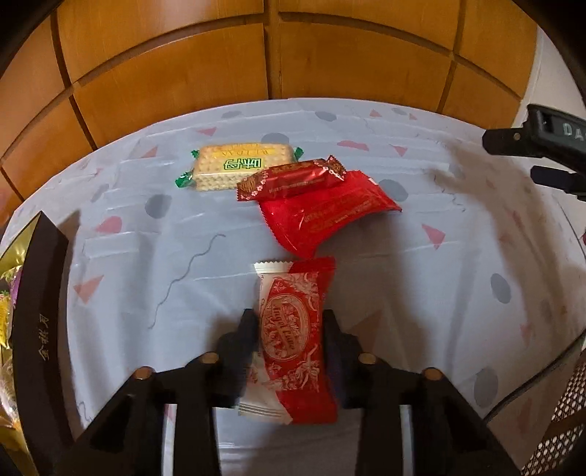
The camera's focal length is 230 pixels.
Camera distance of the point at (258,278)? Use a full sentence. The point at (258,278) sits 14.0 centimeters from the camera.
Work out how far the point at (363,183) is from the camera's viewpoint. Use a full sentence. Looking through the camera, the point at (363,183) is about 17.6 centimeters away.
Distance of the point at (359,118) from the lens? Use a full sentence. Looking through the camera, the point at (359,118) is about 27.2 centimeters away.
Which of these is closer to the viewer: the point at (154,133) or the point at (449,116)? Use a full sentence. Measured from the camera, the closer of the point at (154,133) and the point at (449,116) is the point at (154,133).
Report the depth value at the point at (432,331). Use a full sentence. The depth at the point at (432,331) is 12.0 centimeters.
